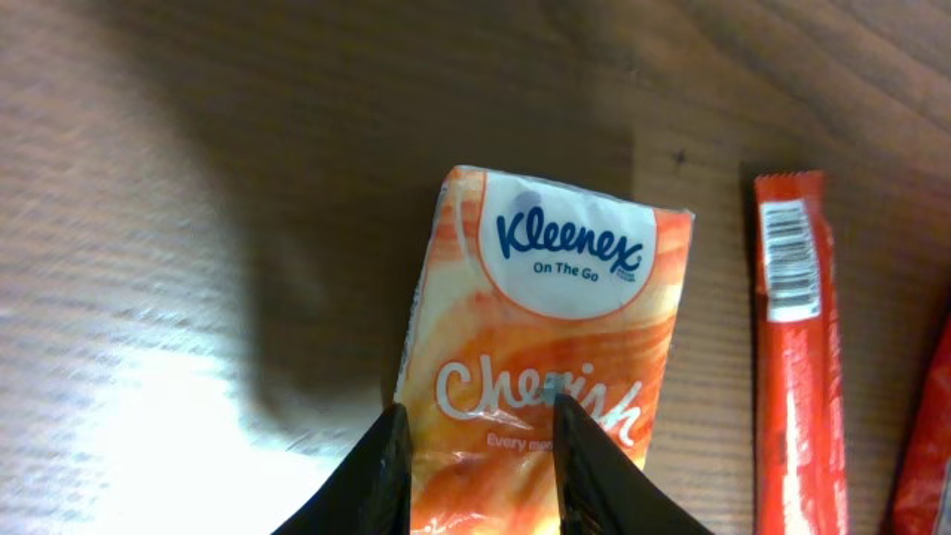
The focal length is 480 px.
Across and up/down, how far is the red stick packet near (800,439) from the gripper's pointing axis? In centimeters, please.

Right by 9.4 centimeters, down by 3.0 centimeters

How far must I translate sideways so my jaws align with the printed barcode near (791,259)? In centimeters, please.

Right by 8.7 centimeters

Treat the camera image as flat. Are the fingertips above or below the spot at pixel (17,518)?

Above

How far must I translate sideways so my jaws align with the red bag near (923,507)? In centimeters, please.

Right by 14.9 centimeters

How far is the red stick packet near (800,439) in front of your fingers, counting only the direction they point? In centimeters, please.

Approximately 3.2 centimeters

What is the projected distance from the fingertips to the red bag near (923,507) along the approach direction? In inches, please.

Approximately 1.6 inches

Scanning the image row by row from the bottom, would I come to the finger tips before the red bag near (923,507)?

No

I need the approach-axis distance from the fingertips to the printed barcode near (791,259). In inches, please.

Approximately 1.9 inches

